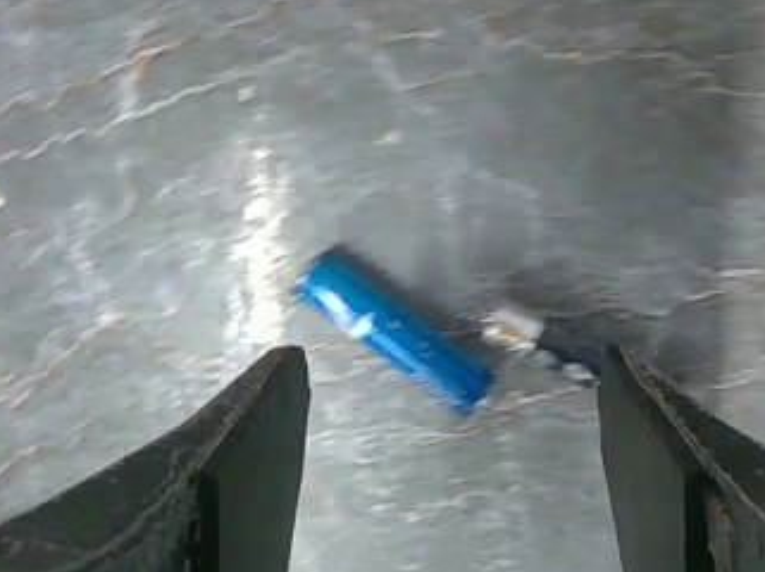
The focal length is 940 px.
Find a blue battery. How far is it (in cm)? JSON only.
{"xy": [337, 284], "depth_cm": 17.9}
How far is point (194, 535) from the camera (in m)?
0.086
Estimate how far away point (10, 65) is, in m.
0.190
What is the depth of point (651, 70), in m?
0.173
